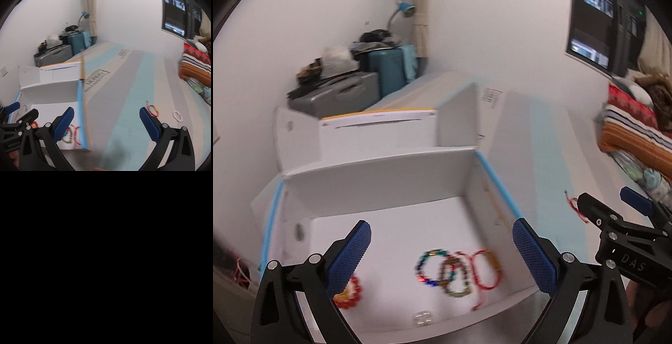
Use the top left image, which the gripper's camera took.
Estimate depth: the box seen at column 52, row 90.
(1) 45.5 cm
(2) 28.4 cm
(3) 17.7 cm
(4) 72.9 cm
2
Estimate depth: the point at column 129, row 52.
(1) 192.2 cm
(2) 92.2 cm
2
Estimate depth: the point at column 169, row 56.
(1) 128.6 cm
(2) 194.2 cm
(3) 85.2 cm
3
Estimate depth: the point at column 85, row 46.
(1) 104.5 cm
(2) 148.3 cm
1
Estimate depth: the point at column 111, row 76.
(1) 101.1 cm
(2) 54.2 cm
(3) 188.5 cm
2
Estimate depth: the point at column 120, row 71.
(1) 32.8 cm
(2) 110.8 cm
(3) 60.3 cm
3
